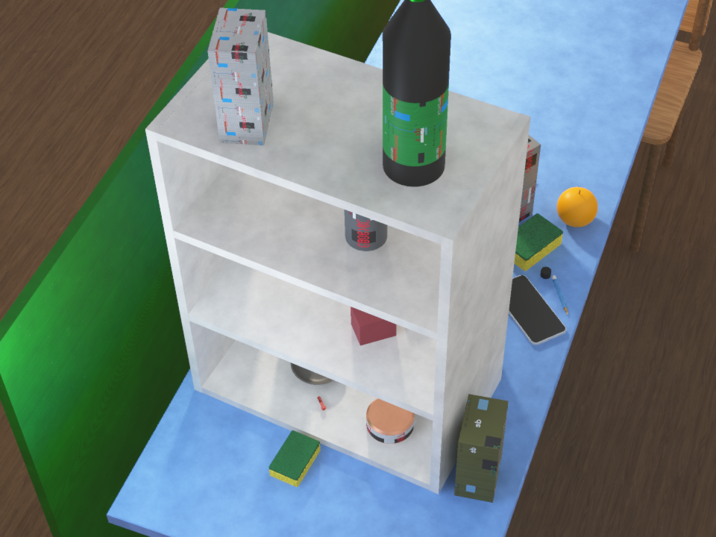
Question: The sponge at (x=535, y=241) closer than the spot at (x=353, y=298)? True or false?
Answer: false

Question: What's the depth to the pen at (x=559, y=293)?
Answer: Estimated at 2.52 m.

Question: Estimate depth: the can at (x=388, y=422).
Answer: That's 2.28 m.

